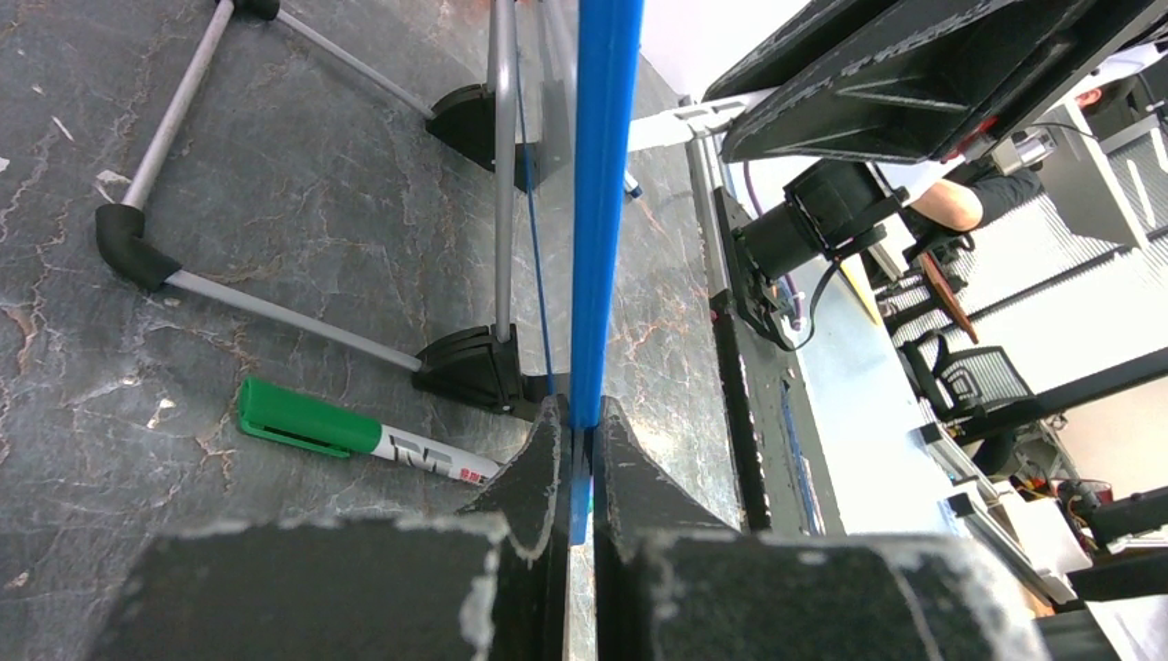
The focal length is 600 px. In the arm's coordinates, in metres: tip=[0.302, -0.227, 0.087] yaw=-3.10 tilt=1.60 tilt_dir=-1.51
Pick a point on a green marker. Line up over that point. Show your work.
Green marker: at (289, 419)
Going straight down, the gripper lands at: (412, 513)
Gap right in the picture ≈ -0.049 m
Gap up in the picture ≈ 0.010 m
Picture right, in the arm's axes = (cos(yaw), sin(yaw)) = (cos(-3.10), sin(-3.10)) = (-0.999, -0.042)
Picture up, in the arm's axes = (-sin(yaw), cos(yaw)) = (0.042, -0.999)
Move = gap right × picture right + gap up × picture up = -0.049 × (-0.999, -0.042) + 0.010 × (0.042, -0.999) = (0.049, -0.008) m
New position = tip + move = (0.302, -0.227) + (0.049, -0.008) = (0.351, -0.235) m
Length of the move = √(0.049² + (-0.008)²) = 0.050 m
Lined up already (within 0.02 m)? 0.050 ≥ 0.02, so no
